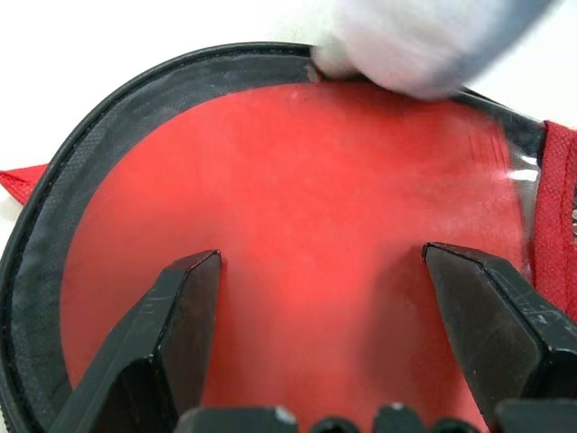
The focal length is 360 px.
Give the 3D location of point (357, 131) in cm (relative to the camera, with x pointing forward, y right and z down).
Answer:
(12.5, 2.4, -3.0)

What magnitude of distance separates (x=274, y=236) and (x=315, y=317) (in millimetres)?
27

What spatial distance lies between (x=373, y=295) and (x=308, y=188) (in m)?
0.039

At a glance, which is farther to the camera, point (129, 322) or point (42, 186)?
point (42, 186)

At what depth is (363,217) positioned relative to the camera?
0.113 m

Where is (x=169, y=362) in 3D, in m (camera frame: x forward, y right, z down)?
(0.063, -0.021, 0.026)

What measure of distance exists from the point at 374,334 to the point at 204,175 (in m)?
0.071

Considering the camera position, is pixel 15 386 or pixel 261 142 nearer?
pixel 15 386

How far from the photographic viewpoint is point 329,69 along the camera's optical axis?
0.428 ft

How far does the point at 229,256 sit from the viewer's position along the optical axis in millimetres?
106

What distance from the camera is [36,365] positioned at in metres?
0.088

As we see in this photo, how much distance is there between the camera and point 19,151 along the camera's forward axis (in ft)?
0.420

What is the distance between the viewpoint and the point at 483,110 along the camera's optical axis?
0.129m

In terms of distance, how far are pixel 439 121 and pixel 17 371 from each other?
0.483 ft

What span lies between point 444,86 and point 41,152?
5.59 inches

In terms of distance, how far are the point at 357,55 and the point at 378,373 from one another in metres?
0.096

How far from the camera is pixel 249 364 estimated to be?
93 mm

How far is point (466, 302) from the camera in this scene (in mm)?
81

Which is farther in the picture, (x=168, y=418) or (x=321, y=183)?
(x=321, y=183)

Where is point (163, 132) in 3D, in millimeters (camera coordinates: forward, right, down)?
(122, -43, -30)

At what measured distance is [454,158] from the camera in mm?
123
